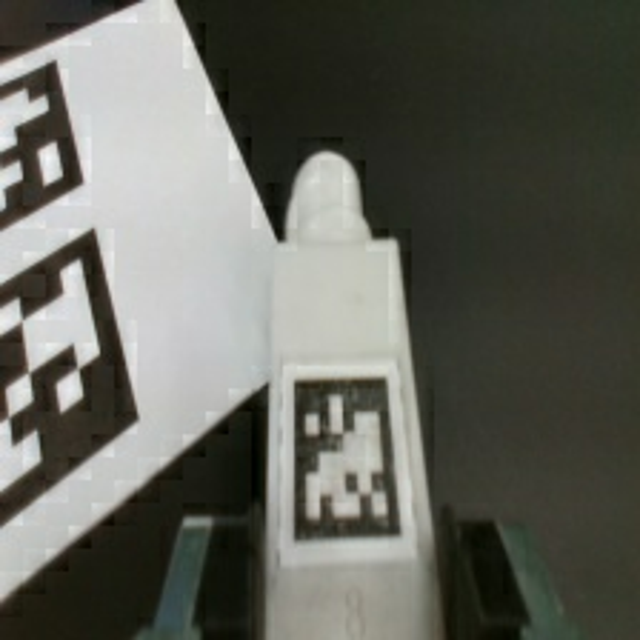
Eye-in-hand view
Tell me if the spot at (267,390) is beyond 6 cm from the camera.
Yes
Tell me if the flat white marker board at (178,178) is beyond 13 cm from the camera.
Yes
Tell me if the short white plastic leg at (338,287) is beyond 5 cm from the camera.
Yes
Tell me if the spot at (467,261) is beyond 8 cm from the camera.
Yes
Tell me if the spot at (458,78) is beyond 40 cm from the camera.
No
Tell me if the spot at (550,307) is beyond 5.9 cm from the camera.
Yes
